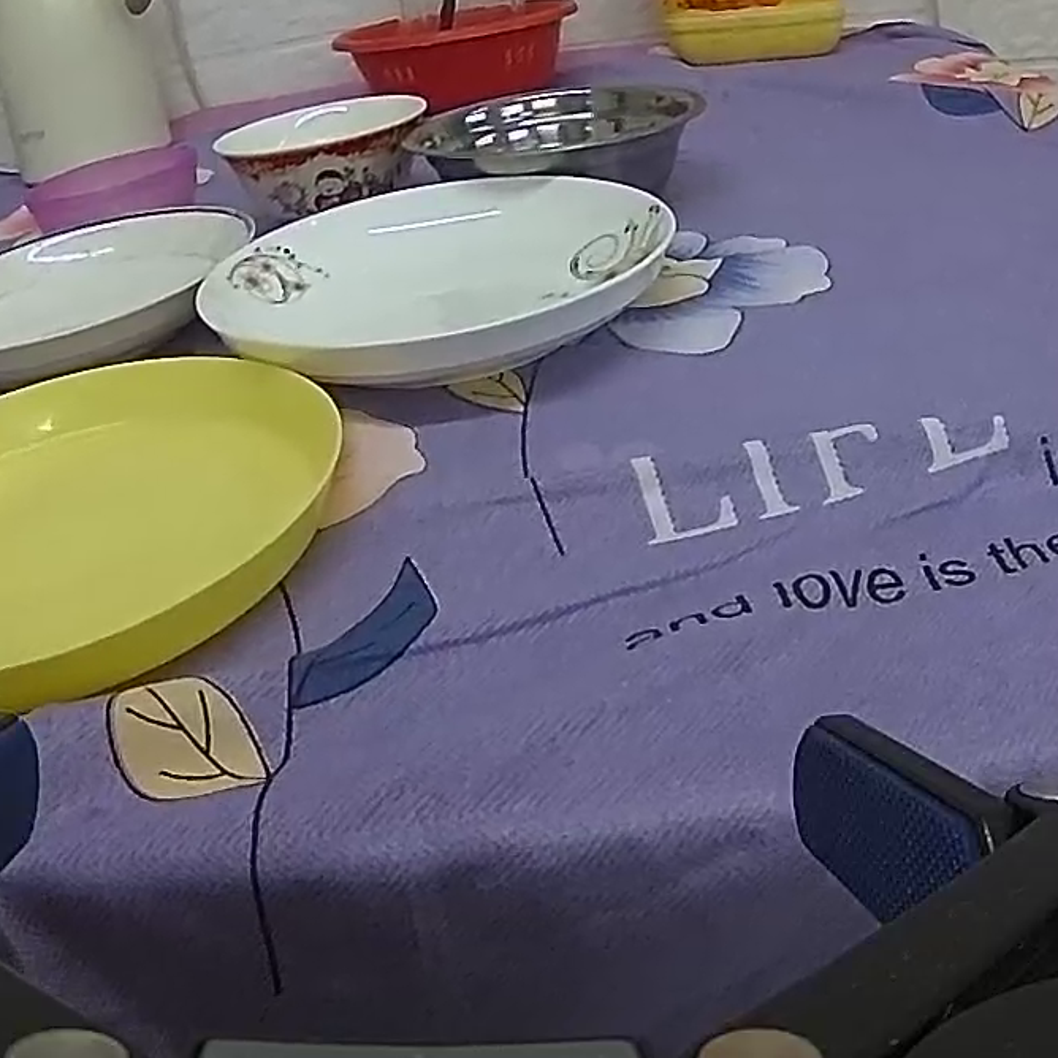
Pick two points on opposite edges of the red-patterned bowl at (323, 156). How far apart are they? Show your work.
Actual size ≈ 9.3 cm
Opposite edges: (239, 181), (420, 126)
Apparent size = √((420 - 239)² + (181 - 126)²) = 189 px
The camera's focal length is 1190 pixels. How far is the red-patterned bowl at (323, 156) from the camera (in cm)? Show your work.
Depth = focal length × actual size / apparent size = 1190 × 9.3 / 189 = 58.6 cm
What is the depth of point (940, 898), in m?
0.072
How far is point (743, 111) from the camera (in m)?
0.687
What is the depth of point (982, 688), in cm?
21.5
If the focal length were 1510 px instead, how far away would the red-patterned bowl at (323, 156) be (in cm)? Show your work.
Depth = focal length × actual size / apparent size = 1510 × 9.3 / 189 = 74.3 cm
